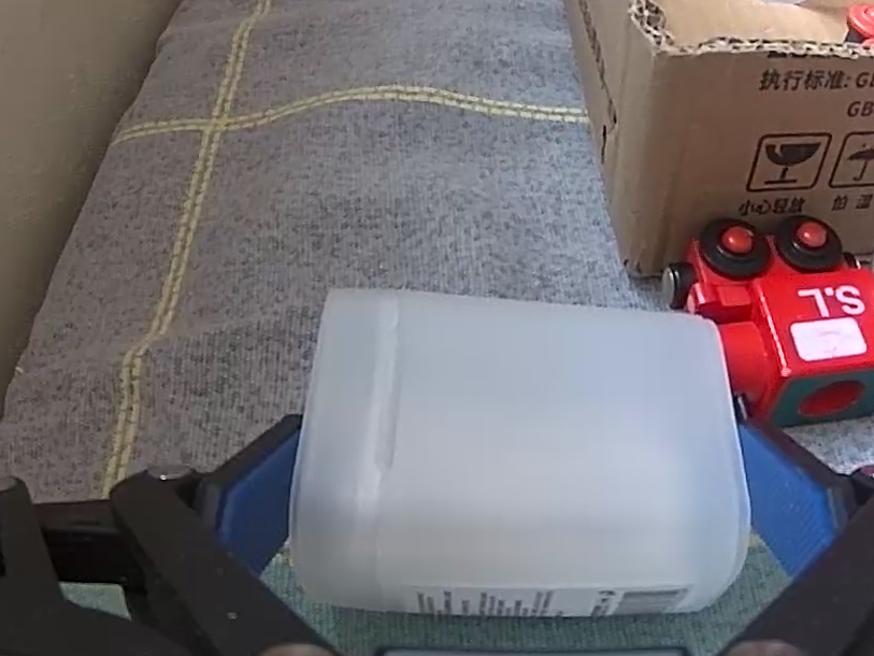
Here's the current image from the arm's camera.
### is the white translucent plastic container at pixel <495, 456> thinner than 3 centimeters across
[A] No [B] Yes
A

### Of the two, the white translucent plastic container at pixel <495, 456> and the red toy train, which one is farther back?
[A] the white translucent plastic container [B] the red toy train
B

